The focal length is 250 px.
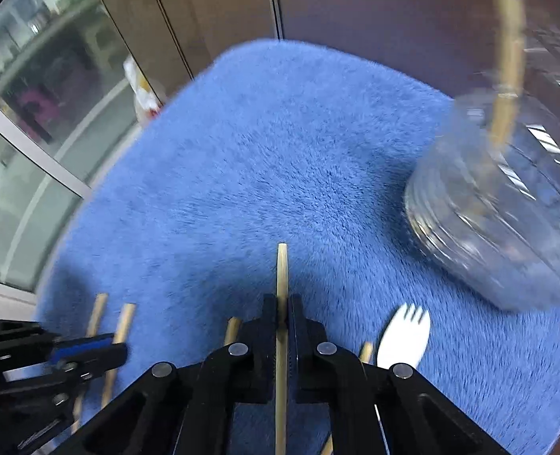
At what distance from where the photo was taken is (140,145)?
0.21 meters

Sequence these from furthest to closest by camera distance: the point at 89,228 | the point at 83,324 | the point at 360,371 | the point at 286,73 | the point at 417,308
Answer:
the point at 286,73, the point at 89,228, the point at 83,324, the point at 417,308, the point at 360,371

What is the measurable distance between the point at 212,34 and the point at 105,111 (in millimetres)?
683

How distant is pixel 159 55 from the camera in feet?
1.34

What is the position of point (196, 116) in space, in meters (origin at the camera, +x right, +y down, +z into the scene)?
(-0.081, -0.108, 0.212)

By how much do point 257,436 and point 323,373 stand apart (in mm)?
100

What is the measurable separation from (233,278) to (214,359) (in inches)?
3.30

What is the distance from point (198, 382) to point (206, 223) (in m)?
0.12

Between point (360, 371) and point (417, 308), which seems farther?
point (417, 308)

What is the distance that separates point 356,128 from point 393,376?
0.589 ft

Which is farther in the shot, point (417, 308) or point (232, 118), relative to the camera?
point (232, 118)

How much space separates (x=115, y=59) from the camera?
0.57 m

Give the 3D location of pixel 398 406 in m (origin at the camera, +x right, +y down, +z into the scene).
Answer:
(0.034, 0.051, 0.050)

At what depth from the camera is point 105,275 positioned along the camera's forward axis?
0.17m

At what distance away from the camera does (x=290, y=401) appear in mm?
121

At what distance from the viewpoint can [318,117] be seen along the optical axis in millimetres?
192

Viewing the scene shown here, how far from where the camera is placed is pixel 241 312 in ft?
0.48

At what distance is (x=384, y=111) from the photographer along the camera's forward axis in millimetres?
188

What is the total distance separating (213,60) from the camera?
0.35 metres

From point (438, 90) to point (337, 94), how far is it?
0.376 feet

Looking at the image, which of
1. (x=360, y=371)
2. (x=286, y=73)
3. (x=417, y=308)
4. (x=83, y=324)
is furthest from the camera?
(x=286, y=73)

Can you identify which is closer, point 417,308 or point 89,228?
point 417,308

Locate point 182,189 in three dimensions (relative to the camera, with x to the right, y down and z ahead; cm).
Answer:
(-7.7, -3.0, 18.2)
